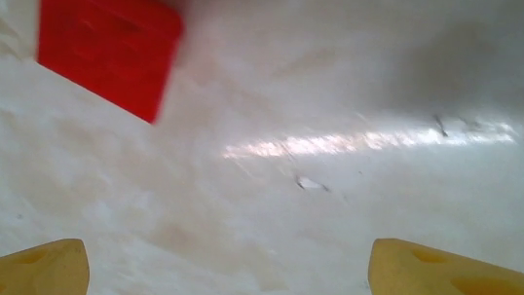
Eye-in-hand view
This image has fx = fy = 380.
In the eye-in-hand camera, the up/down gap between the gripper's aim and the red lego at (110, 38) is 1.7 inches up.
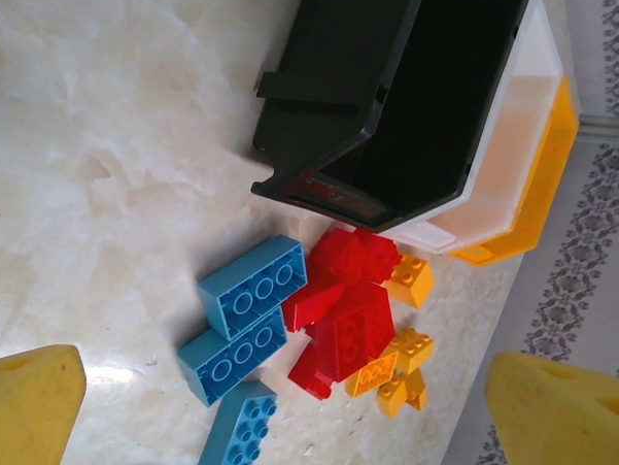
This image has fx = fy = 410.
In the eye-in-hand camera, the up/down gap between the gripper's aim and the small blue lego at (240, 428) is 6.3 inches down.
